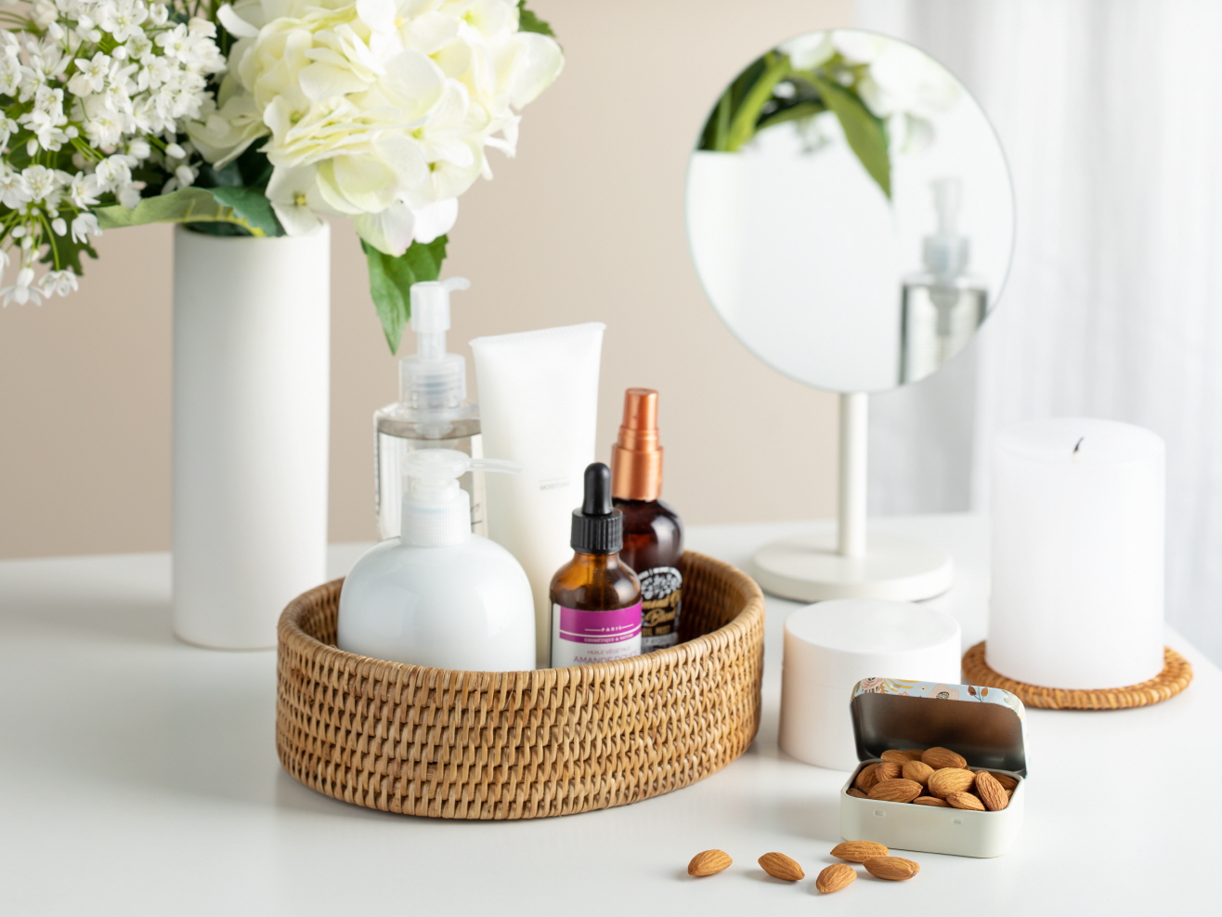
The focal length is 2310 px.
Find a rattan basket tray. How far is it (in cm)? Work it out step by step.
Location: (522, 717)
Edge pixels: (279, 736), (760, 694)
Apparent span = sqrt((760 - 279)^2 + (736 - 694)^2) = 483 px
True span ≈ 23.3 cm
Distance = focal length * true span / apparent span = 2310 * 23.3 / 483 = 111.4 cm
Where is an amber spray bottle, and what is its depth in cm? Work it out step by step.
Location: (647, 518)
Edge pixels: (631, 387), (665, 647)
Apparent span = sqrt((665 - 631)^2 + (647 - 387)^2) = 262 px
True span ≈ 13.7 cm
Distance = focal length * true span / apparent span = 2310 * 13.7 / 262 = 120.8 cm
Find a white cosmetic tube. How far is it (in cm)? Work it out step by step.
Location: (540, 442)
Edge pixels: (540, 665), (543, 330)
Apparent span = sqrt((543 - 540)^2 + (665 - 330)^2) = 335 px
True span ≈ 17.5 cm
Distance = focal length * true span / apparent span = 2310 * 17.5 / 335 = 120.7 cm
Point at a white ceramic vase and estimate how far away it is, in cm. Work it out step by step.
Location: (247, 432)
Edge pixels: (241, 648), (256, 240)
Apparent span = sqrt((256 - 241)^2 + (648 - 240)^2) = 408 px
True span ≈ 23.1 cm
Distance = focal length * true span / apparent span = 2310 * 23.1 / 408 = 130.8 cm
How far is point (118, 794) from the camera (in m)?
1.154
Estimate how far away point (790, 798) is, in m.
1.159
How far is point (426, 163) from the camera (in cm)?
118.8
